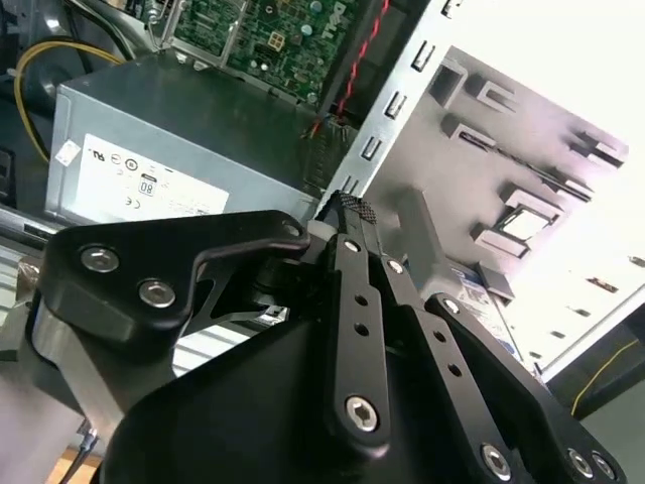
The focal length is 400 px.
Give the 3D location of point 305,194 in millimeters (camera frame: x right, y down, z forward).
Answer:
(-8, -24, 215)

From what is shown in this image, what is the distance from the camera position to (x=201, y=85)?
0.890 ft

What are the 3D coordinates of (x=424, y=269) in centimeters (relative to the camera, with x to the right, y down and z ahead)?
(7.1, 2.1, 27.2)

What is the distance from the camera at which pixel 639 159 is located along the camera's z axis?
0.36 metres

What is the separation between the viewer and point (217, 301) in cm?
10.5

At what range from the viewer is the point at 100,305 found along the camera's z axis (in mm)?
68

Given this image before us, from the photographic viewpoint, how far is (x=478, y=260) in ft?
1.36

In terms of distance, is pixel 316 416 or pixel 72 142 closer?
pixel 316 416

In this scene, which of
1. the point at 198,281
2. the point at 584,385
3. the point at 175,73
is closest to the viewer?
the point at 198,281

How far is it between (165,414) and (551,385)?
2080 mm

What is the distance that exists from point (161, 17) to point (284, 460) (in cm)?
31.9

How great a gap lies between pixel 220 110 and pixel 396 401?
0.721 ft

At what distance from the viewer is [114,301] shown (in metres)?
0.07

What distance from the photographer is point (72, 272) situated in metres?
0.07

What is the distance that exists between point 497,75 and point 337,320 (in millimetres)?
312

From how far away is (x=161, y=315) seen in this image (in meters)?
0.07

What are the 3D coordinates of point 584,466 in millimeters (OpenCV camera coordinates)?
(52, 45, 78)

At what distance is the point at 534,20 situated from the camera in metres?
0.30

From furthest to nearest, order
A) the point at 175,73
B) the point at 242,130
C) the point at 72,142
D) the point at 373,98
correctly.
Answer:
the point at 175,73
the point at 242,130
the point at 72,142
the point at 373,98

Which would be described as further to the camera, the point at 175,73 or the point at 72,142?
the point at 175,73

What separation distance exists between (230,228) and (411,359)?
0.183 feet

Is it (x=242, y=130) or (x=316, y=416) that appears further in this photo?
(x=242, y=130)

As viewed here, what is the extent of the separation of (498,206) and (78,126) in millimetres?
344
